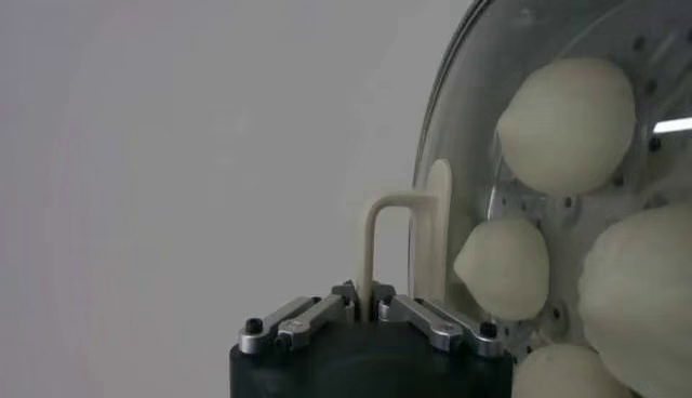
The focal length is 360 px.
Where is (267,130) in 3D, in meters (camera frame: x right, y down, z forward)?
(-0.117, -0.102, 0.520)

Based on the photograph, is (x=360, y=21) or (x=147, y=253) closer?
(x=360, y=21)

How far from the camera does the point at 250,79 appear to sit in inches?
18.90

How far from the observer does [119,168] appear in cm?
50.6

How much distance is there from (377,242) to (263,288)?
183mm

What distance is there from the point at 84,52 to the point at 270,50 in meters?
0.256

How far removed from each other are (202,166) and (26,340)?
0.361 metres

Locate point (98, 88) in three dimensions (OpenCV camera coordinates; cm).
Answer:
(-34.4, -15.5, 48.7)

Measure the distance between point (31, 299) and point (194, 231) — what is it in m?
0.253

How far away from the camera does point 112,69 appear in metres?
0.484

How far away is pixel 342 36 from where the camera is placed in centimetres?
47.8

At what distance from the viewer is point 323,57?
47.9cm

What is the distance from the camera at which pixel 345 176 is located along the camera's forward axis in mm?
525

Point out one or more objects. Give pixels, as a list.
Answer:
- baozi (567, 123)

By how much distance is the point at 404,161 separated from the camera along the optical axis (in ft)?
1.702

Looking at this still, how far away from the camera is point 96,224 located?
0.513 m
